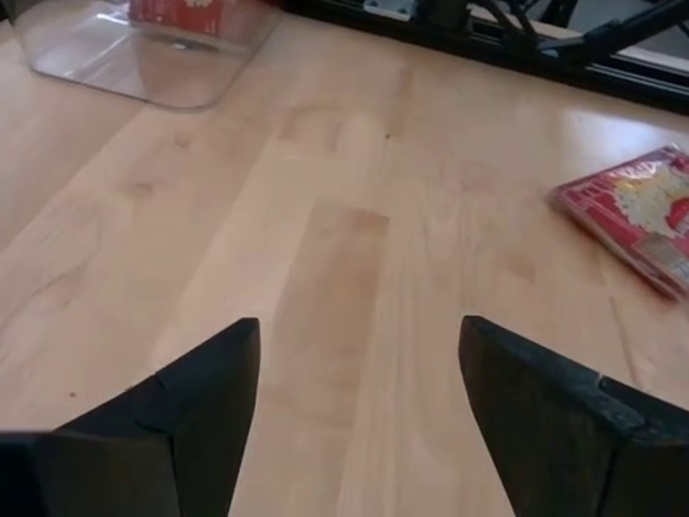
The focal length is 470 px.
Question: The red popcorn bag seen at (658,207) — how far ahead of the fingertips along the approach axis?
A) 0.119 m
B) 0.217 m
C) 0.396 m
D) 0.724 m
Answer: B

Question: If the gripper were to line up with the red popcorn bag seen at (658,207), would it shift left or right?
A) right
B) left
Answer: A

